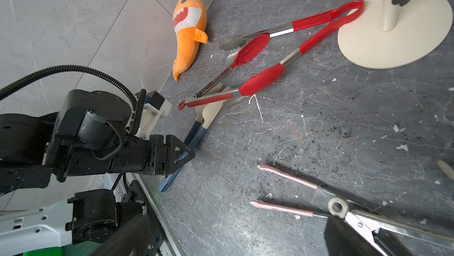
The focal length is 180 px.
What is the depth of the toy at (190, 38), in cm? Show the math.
True size ≈ 8.6 cm
Edges: (176, 38), (207, 38)
Size in the image = 207 − 176 = 31 px
Depth = focal length × true size ÷ size in the image = 180 × 8.6 ÷ 31 = 49.9 cm
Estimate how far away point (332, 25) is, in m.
0.32
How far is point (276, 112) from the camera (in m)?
0.35
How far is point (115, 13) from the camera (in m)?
0.52
